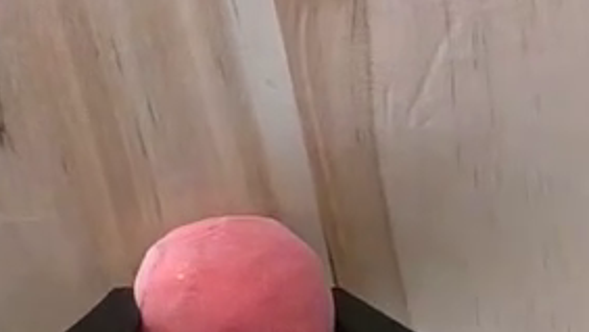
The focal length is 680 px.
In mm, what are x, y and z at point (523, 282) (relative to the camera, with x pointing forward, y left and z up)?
(132, -41, -22)

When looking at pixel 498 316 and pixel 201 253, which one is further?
pixel 498 316

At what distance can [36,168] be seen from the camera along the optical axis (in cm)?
10.3

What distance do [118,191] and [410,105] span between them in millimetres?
51

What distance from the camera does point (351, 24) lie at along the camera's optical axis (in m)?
0.115

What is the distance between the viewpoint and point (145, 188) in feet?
0.356

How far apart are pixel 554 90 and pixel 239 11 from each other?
0.189 feet

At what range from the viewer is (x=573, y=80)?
0.420ft

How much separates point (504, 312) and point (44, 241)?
3.32 inches

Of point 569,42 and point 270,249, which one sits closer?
point 270,249

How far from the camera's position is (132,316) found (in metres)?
0.090

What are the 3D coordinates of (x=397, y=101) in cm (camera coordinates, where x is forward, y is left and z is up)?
(11.9, -1.7, 1.1)

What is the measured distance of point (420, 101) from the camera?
120mm

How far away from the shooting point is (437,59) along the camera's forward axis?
0.394 feet

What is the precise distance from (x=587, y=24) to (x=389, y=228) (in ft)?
0.159

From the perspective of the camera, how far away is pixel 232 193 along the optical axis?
0.113 meters

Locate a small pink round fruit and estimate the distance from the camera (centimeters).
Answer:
(234, 326), 9.2 centimeters
